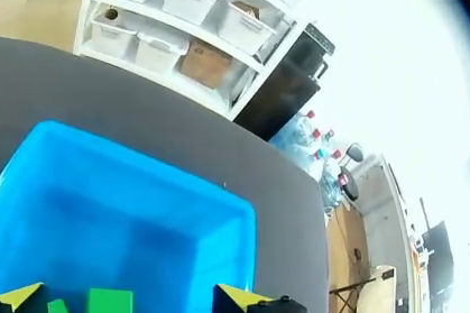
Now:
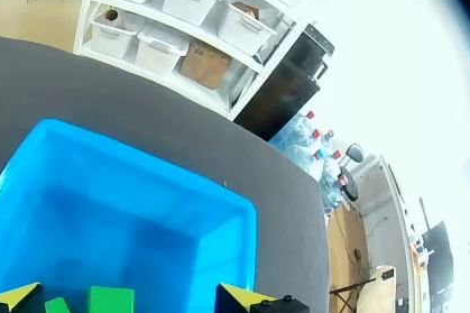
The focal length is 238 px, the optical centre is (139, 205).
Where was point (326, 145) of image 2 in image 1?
[327, 144]
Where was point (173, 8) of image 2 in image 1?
[173, 7]
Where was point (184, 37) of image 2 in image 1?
[184, 36]
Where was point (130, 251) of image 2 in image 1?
[129, 253]
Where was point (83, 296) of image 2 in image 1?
[82, 298]
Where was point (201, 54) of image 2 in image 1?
[201, 53]
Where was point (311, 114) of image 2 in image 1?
[311, 114]
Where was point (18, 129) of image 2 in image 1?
[17, 130]
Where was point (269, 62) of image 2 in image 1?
[270, 61]
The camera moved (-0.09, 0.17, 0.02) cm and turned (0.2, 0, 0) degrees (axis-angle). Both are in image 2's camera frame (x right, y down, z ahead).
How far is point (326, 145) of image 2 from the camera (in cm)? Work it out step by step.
Match in image 1: (327, 144)
Lens distortion: too large to triangulate
Estimated depth ≈ 115.9 cm
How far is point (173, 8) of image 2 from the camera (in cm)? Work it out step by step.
Match in image 1: (173, 7)
Lens distortion: too large to triangulate
Estimated depth ≈ 92.2 cm
